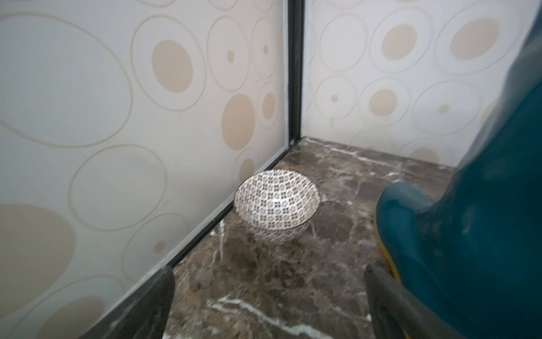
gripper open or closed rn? Open
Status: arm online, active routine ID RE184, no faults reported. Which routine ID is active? The active routine ID is RE184.
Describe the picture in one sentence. A patterned white bowl sits on a dark marbled surface in a corner between circle-print walls, with a large blurry teal object on the right.
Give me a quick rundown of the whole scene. The view shows a brown marble-look surface meeting two pale panels printed with beige circles, with a dark strip at the corner. A light bowl with a fine repeating pattern rests near the left panel. A glossy teal object fills much of the right side, and dark gripper fingertips poke in at the bottom.
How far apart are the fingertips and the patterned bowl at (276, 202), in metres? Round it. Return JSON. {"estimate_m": 0.22}
